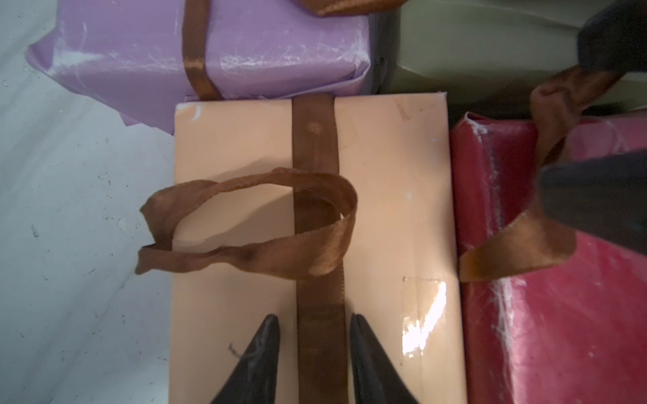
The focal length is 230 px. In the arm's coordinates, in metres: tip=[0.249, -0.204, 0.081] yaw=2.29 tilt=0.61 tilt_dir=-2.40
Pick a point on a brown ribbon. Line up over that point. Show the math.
Brown ribbon: pixel (533, 244)
Where the gripper would land: (318, 327)
Error right in the image ≈ 0.072 m
Error up in the image ≈ 0.032 m
Image right, in the arm's axes = (cos(yaw), sin(yaw)) = (cos(2.29), sin(2.29)) = (-0.659, 0.752)
Image up, in the arm's axes = (-sin(yaw), cos(yaw)) = (-0.752, -0.659)
Move = error right × image right + error up × image up = 0.072 × (-0.659, 0.752) + 0.032 × (-0.752, -0.659) = (-0.072, 0.033) m
Target = tip + move = (0.249, -0.204) + (-0.072, 0.033) = (0.177, -0.171) m
Distance to move = √((-0.072)² + 0.033²) = 0.079 m
Lined up to begin with (within 0.02 m)? 0.079 ≥ 0.02, so no
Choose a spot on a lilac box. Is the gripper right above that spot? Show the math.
Lilac box: pixel (111, 51)
Where the gripper would land: (318, 327)
Error right in the image ≈ -0.084 m
Error up in the image ≈ 0.106 m
Image right, in the arm's axes = (cos(yaw), sin(yaw)) = (cos(2.29), sin(2.29)) = (-0.659, 0.752)
Image up, in the arm's axes = (-sin(yaw), cos(yaw)) = (-0.752, -0.659)
Move = error right × image right + error up × image up = -0.084 × (-0.659, 0.752) + 0.106 × (-0.752, -0.659) = (-0.024, -0.133) m
Target = tip + move = (0.249, -0.204) + (-0.024, -0.133) = (0.225, -0.337) m
Distance to move = √((-0.024)² + (-0.133)²) = 0.135 m
Lined up (within 0.02 m)? 0.135 ≥ 0.02, so no
